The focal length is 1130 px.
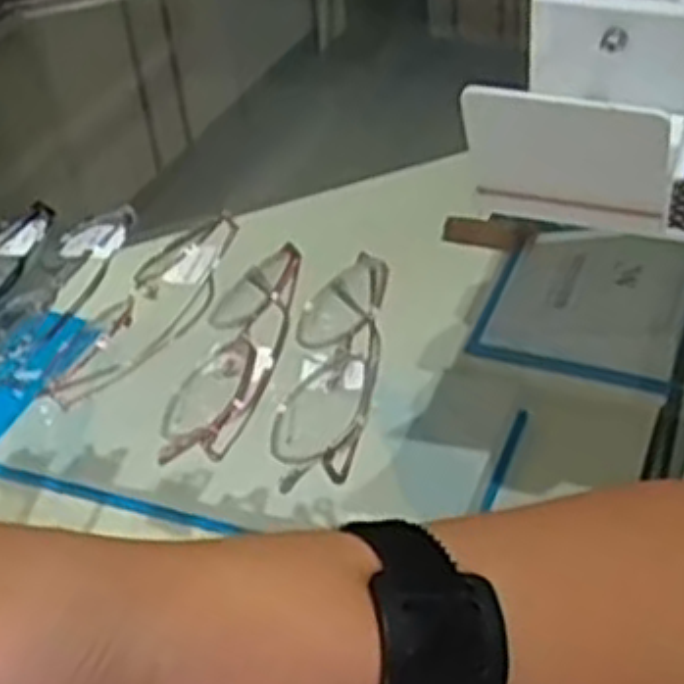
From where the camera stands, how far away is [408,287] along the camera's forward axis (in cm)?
95.3

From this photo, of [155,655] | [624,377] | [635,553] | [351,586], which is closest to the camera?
[155,655]

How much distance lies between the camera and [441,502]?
0.701m

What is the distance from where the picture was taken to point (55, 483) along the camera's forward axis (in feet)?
2.534

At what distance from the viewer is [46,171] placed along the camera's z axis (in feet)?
6.661

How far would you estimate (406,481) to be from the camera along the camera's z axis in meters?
0.706

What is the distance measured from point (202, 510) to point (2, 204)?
136.8 centimetres

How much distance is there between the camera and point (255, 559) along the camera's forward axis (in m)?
0.279

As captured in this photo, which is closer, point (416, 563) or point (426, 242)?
point (416, 563)

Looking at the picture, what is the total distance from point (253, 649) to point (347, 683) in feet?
0.090

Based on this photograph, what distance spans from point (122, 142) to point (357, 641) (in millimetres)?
1962

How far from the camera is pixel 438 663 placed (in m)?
0.284

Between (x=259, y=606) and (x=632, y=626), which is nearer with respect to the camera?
(x=259, y=606)

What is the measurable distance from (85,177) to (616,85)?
159.3 cm

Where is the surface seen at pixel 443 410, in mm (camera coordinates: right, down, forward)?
(68, 46, 743)

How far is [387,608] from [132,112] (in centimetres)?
193.8

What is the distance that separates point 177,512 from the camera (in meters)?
0.738

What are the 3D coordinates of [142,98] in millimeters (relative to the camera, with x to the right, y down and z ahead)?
(-360, -441, 2121)

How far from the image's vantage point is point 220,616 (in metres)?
0.265

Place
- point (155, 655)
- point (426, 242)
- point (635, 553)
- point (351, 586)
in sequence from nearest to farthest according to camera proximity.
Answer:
point (155, 655), point (351, 586), point (635, 553), point (426, 242)

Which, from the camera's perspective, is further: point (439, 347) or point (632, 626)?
point (439, 347)

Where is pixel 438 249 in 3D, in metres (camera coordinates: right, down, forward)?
(0.082, -0.078, 0.958)
